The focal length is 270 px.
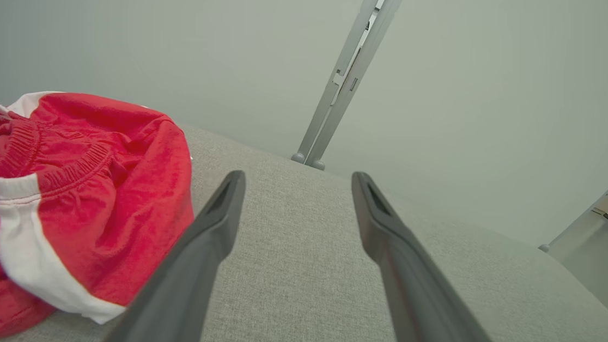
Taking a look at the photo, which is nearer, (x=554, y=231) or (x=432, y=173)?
(x=432, y=173)

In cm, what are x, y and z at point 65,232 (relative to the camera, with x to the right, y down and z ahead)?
(-14.5, 3.8, 15.1)

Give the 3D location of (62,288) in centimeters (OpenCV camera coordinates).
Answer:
(-13.5, 6.6, 13.8)

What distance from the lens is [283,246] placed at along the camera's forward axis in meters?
0.29

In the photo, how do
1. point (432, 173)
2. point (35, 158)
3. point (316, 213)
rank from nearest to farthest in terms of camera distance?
1. point (35, 158)
2. point (316, 213)
3. point (432, 173)

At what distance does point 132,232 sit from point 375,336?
0.741 feet

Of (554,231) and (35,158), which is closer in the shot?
(35,158)

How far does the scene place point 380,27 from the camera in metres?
0.64

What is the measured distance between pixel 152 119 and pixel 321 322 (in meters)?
0.26

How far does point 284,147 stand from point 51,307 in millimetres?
665

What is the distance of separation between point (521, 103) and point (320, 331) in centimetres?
84.3

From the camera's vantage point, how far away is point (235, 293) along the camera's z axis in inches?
8.99

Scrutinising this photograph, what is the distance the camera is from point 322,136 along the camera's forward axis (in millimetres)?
785

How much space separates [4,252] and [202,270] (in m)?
0.16

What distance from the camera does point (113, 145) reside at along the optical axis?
247 millimetres

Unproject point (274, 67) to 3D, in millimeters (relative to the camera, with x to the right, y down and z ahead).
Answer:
(-75, -270, 681)

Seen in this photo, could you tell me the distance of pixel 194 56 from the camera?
0.66 m

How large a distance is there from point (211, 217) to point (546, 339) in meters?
0.47

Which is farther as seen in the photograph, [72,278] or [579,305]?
[579,305]

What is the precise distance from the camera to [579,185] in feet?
2.92

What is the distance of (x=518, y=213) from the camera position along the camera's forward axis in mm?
941

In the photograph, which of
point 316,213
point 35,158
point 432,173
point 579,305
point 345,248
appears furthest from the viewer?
point 432,173

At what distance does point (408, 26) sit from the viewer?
2.102 ft
